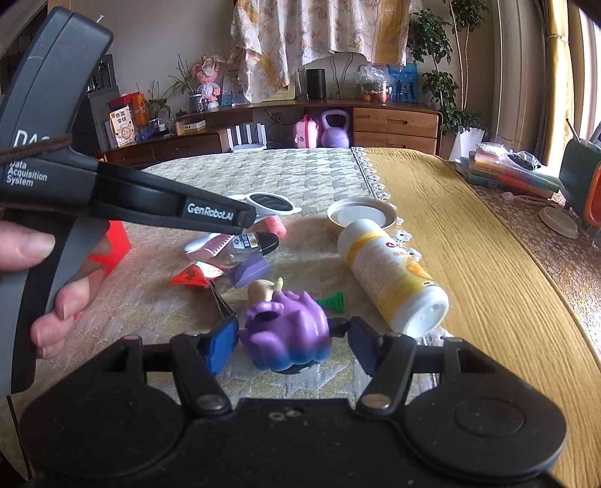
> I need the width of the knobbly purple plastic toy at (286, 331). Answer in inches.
~1.6 inches
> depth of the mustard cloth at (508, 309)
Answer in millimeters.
~192 millimeters
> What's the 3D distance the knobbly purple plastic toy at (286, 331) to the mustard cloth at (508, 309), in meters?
~0.205 meters
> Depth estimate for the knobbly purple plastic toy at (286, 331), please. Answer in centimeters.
~12.4 centimeters
